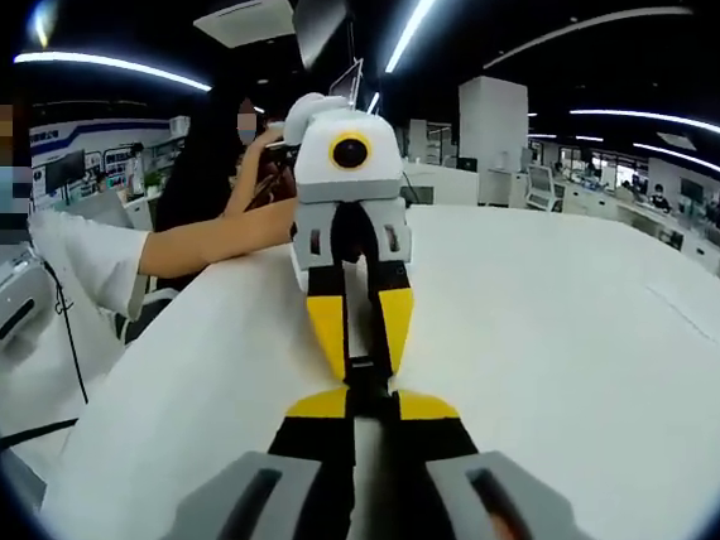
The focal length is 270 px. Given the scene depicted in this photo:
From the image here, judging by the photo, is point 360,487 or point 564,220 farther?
point 564,220

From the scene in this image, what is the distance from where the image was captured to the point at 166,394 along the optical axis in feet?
0.384

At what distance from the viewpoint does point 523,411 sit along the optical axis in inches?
4.28

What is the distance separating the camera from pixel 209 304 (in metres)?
0.215

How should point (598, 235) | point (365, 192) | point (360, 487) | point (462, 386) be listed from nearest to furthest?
point (360, 487) < point (462, 386) < point (365, 192) < point (598, 235)

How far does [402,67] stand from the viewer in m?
3.884

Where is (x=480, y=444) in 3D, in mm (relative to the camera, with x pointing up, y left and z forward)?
(-83, -56, 96)

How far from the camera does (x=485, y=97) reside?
11.573ft

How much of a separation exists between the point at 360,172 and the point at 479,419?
0.164 metres

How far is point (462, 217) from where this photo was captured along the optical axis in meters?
0.508

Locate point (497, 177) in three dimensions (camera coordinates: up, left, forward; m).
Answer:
(1.639, -2.353, 3.979)

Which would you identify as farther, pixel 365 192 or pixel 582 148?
pixel 582 148

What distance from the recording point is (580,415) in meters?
0.094

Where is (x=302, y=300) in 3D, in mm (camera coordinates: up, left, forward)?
(-26, 49, 224)

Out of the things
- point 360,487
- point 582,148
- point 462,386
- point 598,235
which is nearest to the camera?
point 360,487

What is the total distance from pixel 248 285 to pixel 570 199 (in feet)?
10.416

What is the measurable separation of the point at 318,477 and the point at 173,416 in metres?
0.110

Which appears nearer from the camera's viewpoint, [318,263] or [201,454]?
[201,454]

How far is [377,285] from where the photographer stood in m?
0.165

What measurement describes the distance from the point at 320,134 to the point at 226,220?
0.695 feet

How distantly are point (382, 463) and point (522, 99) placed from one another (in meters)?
5.475

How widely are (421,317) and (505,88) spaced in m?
5.251

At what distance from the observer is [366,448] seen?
0.330 feet
